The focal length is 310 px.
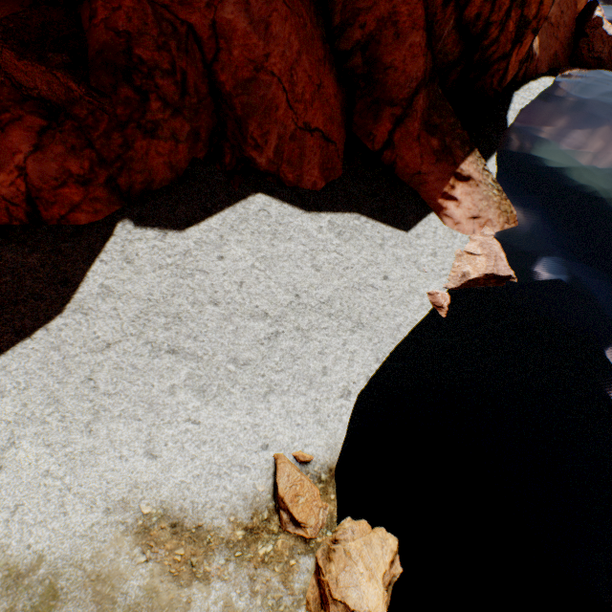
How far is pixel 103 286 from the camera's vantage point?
7348mm

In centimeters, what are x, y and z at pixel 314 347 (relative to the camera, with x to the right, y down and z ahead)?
(22, 111, 814)

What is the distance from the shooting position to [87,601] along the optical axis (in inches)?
197

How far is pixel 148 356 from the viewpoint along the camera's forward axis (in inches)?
276

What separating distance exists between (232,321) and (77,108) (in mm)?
6092

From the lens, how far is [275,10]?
8.41 metres

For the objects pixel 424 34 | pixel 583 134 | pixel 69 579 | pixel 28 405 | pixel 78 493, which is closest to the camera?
pixel 69 579

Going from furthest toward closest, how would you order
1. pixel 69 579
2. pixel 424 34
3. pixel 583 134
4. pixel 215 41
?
pixel 583 134 > pixel 424 34 > pixel 215 41 > pixel 69 579

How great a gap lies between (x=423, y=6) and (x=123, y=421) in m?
15.2

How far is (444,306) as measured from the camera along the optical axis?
31.8 feet

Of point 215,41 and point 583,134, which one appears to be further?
point 583,134

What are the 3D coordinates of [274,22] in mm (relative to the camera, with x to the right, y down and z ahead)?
(-857, -7818, 8438)

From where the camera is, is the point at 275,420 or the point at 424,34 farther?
the point at 424,34

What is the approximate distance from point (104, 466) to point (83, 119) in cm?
769

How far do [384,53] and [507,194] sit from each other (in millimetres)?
7691

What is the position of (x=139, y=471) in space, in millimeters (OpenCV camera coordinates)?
(-3293, 3274, 6039)

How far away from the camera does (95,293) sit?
7.27 metres

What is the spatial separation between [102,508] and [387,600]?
570cm

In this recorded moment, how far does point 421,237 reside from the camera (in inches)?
423

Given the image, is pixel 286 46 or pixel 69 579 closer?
pixel 69 579

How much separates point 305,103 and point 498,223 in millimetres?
8552

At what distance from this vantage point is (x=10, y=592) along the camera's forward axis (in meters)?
4.90

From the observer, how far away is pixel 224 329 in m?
7.59
